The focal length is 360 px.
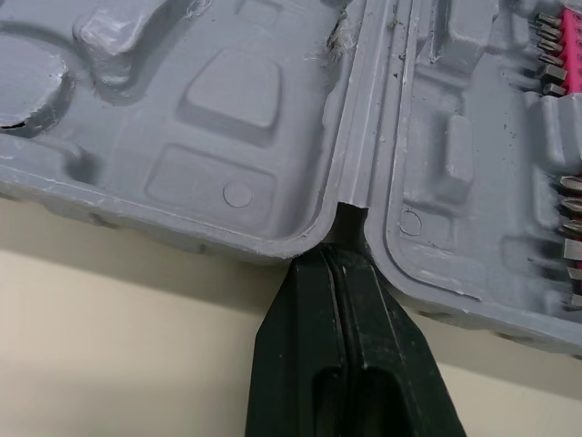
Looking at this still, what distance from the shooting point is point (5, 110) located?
8.5 centimetres

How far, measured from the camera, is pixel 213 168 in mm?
100

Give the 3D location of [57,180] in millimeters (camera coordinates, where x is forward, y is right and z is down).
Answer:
(73, -49, -8)

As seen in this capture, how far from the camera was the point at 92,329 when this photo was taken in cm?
8.5

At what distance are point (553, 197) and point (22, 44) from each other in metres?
0.17

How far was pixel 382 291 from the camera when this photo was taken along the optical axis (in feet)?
0.25

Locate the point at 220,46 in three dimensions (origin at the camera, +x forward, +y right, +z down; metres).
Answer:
(0.117, -0.024, -0.057)

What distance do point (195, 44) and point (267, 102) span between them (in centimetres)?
3.1

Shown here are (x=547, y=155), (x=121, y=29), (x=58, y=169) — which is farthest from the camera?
(x=547, y=155)

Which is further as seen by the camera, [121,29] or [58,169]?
[121,29]

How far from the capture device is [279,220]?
0.10 metres

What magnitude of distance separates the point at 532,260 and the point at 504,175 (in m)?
0.03

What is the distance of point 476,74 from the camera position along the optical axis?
5.35 inches

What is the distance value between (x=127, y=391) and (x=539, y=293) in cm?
11.5

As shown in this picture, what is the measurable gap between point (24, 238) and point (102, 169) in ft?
0.08

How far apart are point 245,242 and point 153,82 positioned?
2.50 inches

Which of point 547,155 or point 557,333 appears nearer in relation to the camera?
point 557,333

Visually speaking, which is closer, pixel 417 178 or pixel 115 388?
pixel 115 388

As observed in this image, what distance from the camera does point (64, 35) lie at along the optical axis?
0.10 metres

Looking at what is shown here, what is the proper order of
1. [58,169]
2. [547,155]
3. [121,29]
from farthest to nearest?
1. [547,155]
2. [121,29]
3. [58,169]

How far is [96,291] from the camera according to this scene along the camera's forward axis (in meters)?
0.09

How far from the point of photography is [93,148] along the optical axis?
9.5 cm

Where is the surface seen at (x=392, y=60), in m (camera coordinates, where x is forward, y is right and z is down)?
(0.106, 0.030, -0.048)
